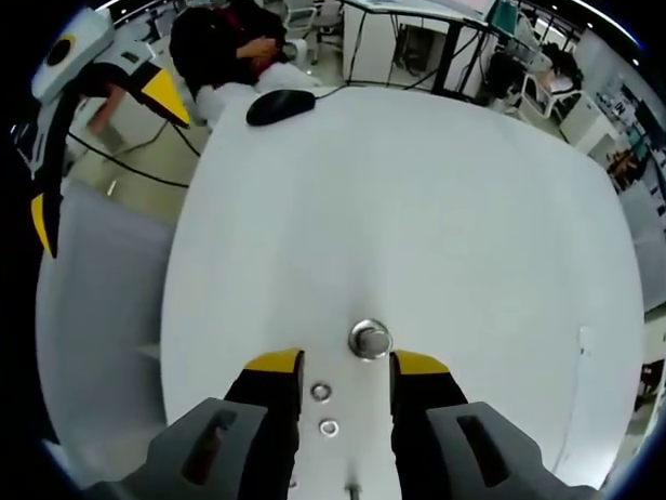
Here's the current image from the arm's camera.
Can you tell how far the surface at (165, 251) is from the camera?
23.8 cm

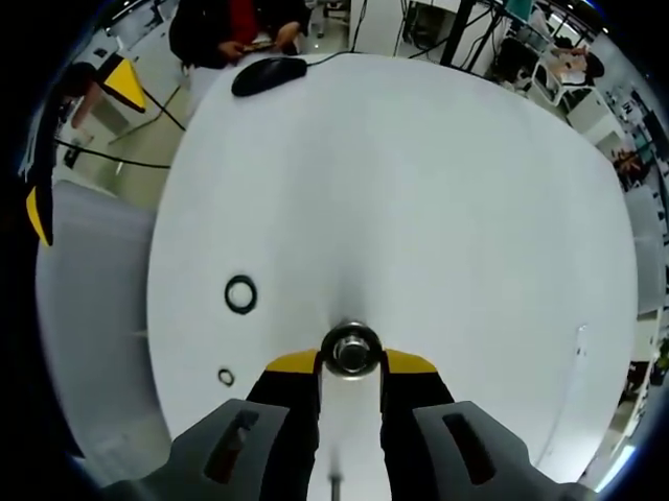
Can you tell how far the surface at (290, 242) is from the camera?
18.7 cm

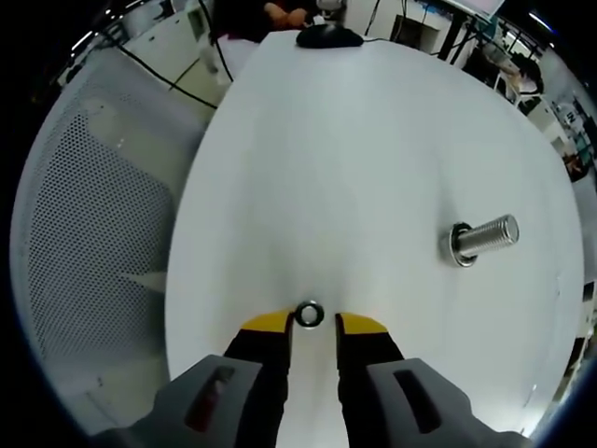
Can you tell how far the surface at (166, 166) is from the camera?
14.7 cm

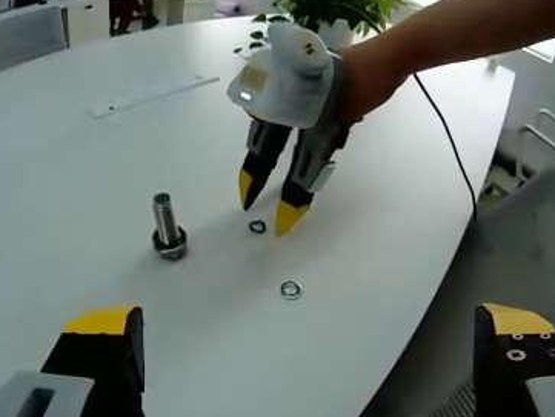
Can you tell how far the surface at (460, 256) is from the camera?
35.1 cm

